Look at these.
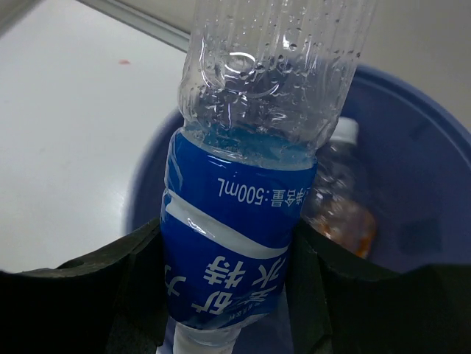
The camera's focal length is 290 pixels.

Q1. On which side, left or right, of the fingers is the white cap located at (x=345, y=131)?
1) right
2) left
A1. 1

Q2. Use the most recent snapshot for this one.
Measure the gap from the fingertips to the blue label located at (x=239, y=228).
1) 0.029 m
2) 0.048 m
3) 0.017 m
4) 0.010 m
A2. 2

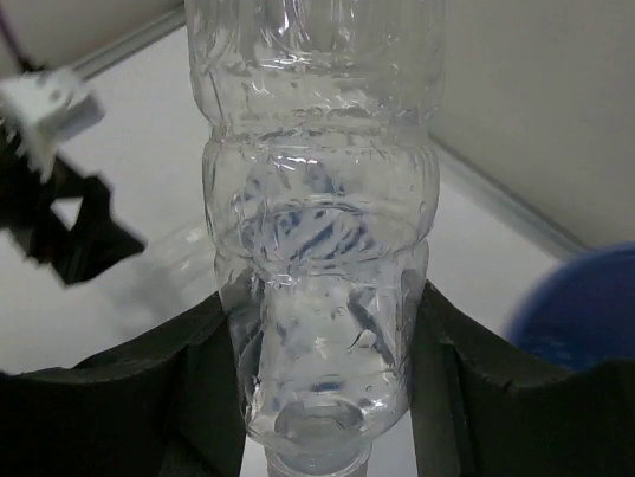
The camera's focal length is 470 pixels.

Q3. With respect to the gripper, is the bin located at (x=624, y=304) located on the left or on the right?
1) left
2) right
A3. 2

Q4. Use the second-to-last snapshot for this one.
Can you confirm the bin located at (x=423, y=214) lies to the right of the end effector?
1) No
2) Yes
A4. 2

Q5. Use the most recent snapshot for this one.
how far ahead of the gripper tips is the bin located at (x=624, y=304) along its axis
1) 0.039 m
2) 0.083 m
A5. 2

